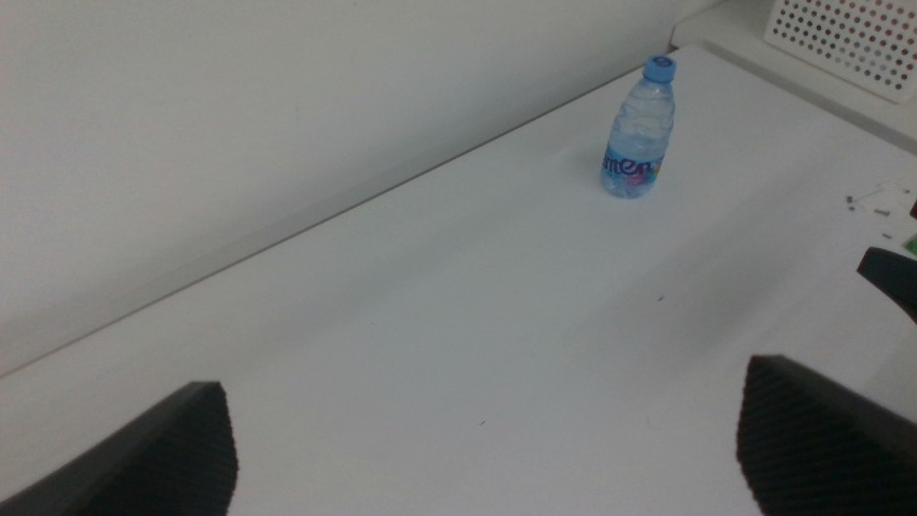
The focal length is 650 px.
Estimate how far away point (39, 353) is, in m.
0.614
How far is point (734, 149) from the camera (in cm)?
77.8
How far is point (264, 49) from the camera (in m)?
0.598
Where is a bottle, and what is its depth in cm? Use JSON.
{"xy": [638, 129], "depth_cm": 68.8}
